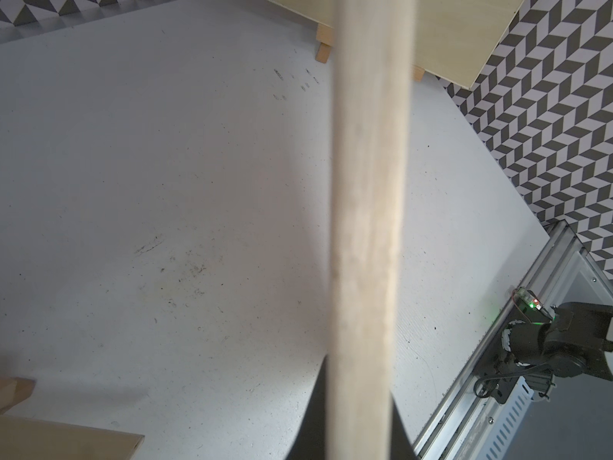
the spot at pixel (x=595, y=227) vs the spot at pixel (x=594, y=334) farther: the spot at pixel (x=595, y=227)
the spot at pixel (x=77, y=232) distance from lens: 33 cm
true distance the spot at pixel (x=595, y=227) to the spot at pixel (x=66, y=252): 91 cm
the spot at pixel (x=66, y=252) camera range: 32 cm
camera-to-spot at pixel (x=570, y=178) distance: 50 cm
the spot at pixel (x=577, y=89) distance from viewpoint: 43 cm
